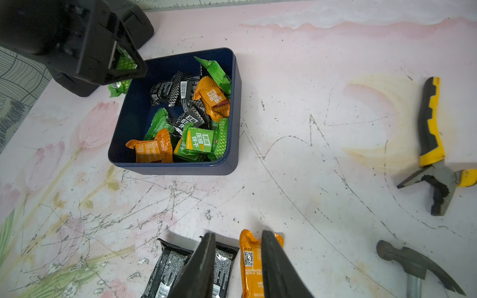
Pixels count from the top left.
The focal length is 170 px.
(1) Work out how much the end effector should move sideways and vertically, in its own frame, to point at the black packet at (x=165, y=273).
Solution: left by 3.5 inches, down by 5.5 inches
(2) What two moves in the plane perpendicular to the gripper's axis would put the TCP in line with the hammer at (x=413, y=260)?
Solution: right by 7.1 inches, down by 3.4 inches
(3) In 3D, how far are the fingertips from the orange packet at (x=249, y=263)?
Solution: 4.6 inches
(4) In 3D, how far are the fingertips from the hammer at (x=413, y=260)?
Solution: 8.0 inches
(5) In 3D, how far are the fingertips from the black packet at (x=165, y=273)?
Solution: 6.9 inches
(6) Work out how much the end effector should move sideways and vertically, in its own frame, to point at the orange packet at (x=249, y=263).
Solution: right by 0.6 inches, down by 4.1 inches
